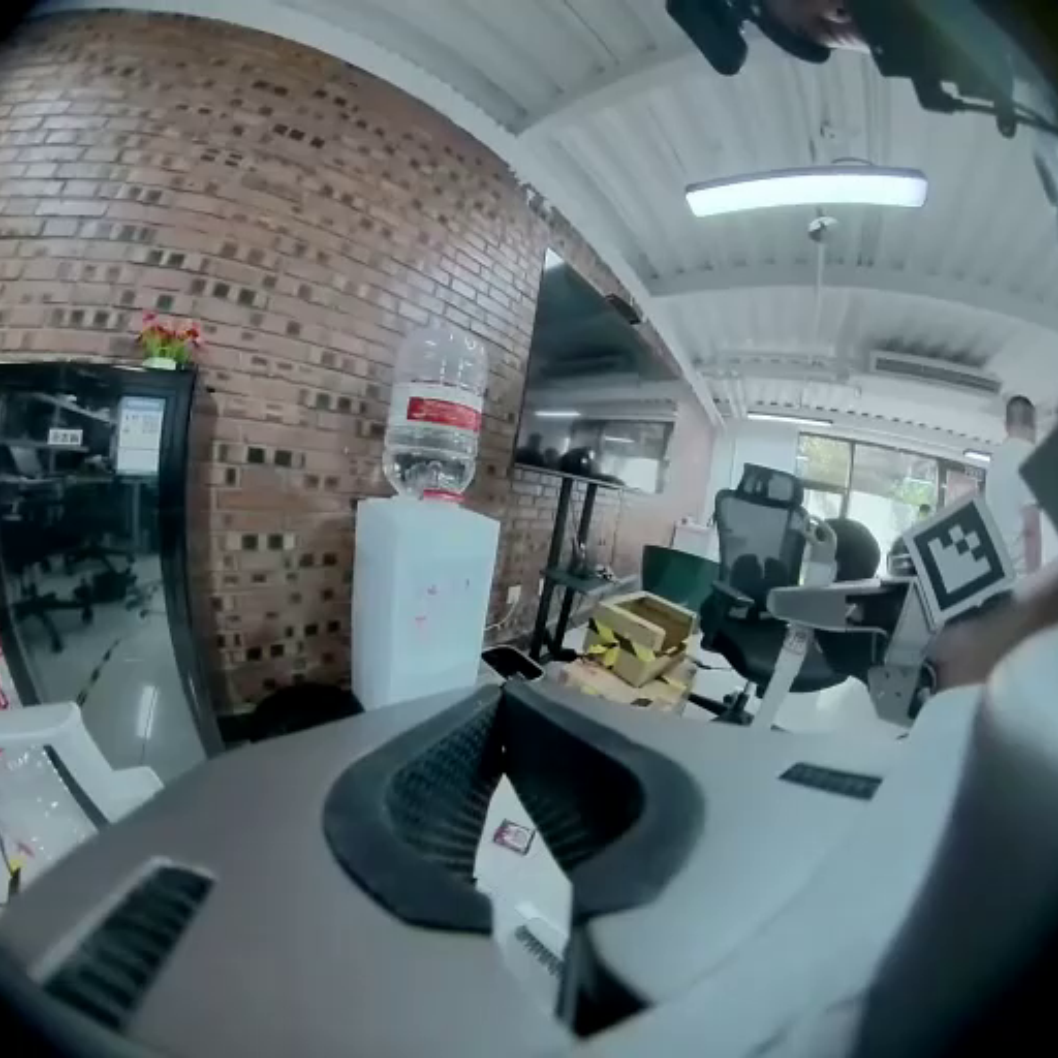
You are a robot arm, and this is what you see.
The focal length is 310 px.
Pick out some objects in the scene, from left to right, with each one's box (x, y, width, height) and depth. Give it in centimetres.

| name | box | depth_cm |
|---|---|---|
| white water dispenser | [351, 498, 147, 211] | 71.2 |
| clear water bottle | [382, 322, 106, 180] | 71.3 |
| black television | [515, 250, 173, 244] | 115.2 |
| black tv stand | [529, 473, 105, 188] | 145.2 |
| cardboard box | [560, 657, 134, 58] | 103.4 |
| cardboard box | [581, 626, 103, 62] | 107.7 |
| cardboard box | [593, 591, 103, 62] | 142.7 |
| black office chair | [690, 465, 190, 258] | 124.8 |

